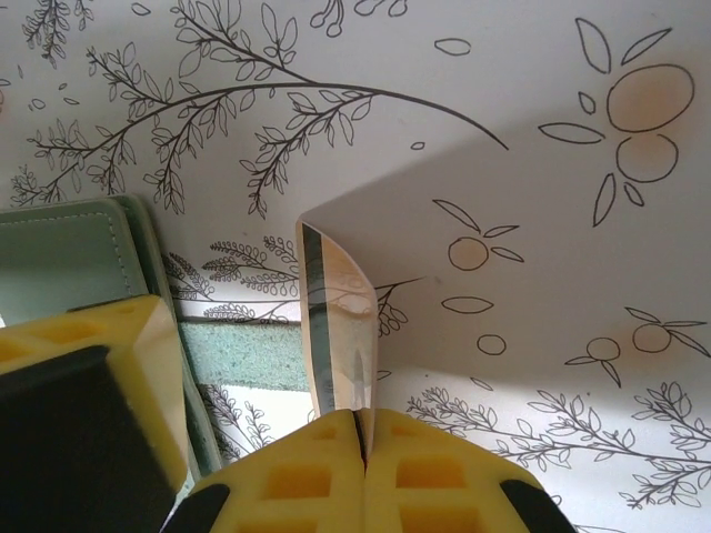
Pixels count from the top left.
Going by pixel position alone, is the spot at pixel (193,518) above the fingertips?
no
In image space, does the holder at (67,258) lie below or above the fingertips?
above
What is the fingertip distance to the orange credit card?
approx. 1.1 in
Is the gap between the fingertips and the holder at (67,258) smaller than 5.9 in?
yes
